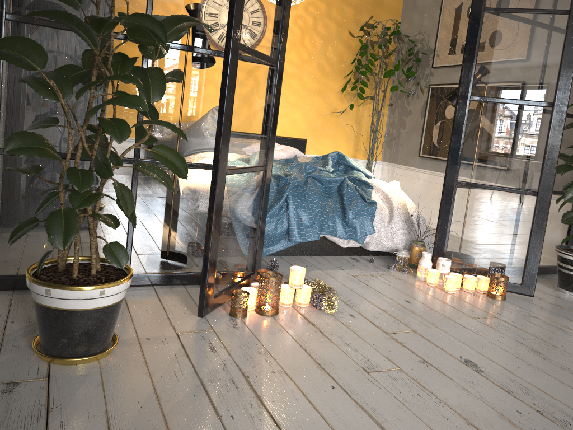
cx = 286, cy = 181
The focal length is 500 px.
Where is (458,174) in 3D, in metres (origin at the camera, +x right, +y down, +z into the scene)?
(1.12, -0.04, 3.24)

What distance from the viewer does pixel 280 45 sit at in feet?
8.47

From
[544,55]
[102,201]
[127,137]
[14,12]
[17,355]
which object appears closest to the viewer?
[127,137]

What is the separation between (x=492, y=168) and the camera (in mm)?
3173

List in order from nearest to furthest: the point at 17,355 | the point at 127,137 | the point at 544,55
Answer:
the point at 127,137
the point at 17,355
the point at 544,55

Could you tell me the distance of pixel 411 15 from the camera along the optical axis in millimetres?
5900

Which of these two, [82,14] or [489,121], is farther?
[489,121]

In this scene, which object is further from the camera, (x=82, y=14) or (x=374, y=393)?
(x=82, y=14)

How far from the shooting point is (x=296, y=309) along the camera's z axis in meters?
2.46

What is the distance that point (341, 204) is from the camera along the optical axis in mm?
3544

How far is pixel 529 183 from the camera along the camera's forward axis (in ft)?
10.2

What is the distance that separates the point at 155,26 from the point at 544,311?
2633 millimetres

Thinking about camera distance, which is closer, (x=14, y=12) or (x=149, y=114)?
(x=149, y=114)

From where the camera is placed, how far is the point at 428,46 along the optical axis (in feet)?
18.4

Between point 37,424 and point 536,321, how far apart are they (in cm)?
246

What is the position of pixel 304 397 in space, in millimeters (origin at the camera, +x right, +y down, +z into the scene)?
(59, 728, 1669)

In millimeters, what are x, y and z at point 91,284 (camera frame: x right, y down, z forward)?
(-680, 361, 1726)

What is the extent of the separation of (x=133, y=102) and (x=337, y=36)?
181 inches

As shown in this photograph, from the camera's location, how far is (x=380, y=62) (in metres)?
5.65

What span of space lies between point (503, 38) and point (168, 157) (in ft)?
7.50

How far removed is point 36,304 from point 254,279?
1253mm

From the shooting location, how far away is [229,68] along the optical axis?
6.81 ft

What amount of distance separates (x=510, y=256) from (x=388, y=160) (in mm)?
3069
